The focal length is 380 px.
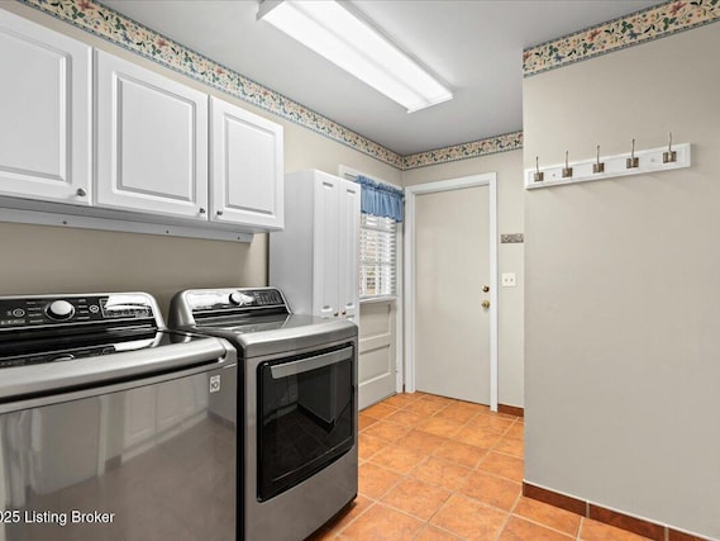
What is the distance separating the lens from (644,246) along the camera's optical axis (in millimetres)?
1791

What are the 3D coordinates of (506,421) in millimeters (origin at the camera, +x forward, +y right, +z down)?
(3245, 1271, 1299)

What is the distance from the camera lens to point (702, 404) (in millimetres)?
1653

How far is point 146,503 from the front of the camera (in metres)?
1.26

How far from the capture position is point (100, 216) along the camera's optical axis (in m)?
1.83

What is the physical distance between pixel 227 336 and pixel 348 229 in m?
1.36

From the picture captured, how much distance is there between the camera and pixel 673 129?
1.73 m

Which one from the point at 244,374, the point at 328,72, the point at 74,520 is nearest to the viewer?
the point at 74,520

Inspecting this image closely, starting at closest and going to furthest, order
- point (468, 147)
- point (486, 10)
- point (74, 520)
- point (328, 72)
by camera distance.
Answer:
point (74, 520) < point (486, 10) < point (328, 72) < point (468, 147)

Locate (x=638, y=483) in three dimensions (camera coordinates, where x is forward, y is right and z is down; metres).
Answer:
(1.80, 1.35, 1.03)

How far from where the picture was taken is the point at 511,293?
3408 millimetres

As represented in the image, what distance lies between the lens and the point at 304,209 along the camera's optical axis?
2502 mm

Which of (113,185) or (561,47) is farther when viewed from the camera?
(561,47)

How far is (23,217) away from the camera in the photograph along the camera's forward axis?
1.66 metres

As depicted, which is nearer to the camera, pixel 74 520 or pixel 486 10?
pixel 74 520

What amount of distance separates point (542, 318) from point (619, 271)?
450mm

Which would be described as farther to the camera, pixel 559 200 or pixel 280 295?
pixel 280 295

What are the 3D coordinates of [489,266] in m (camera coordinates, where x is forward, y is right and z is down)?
(3.59, 1.23, -0.04)

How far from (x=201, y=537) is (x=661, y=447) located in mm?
2023

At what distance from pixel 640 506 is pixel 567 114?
79.1 inches

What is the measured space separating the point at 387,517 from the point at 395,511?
0.22 ft

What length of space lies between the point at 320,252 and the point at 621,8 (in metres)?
2.03

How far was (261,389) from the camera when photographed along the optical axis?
1589 millimetres
